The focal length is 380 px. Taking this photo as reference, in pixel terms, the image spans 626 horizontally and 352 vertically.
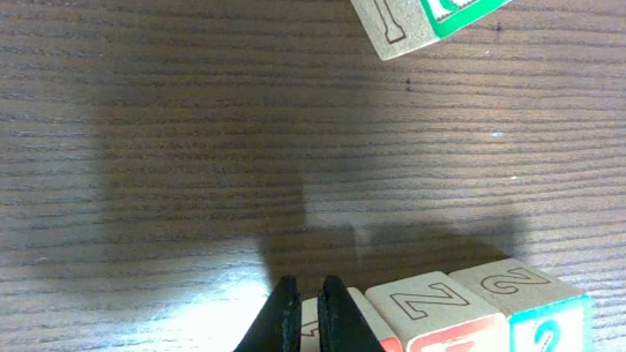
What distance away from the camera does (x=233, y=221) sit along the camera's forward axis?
0.111 metres

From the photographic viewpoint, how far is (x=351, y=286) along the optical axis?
0.409 ft

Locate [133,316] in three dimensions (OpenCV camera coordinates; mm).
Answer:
(-52, 41, 108)

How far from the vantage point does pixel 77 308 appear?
104mm

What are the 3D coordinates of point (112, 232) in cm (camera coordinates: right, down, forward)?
(-5.6, 1.6, 10.3)

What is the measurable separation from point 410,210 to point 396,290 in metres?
0.026

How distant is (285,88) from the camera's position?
0.110m

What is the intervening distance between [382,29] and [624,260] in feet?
0.463

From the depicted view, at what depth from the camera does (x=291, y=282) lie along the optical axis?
9.0cm

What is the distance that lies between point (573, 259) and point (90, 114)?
175 mm

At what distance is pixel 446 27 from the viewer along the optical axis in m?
0.088

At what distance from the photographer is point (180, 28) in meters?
0.100

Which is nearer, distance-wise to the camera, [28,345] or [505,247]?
[28,345]

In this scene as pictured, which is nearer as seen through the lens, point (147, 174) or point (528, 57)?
point (147, 174)

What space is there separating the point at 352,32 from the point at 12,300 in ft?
0.397

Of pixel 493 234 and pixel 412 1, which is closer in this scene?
pixel 412 1

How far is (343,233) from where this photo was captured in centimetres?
12.1

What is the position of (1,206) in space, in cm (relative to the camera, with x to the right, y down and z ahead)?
(-8.1, 0.8, 9.5)

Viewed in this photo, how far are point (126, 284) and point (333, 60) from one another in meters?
0.088

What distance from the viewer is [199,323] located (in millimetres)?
113

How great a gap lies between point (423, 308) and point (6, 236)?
0.115 m
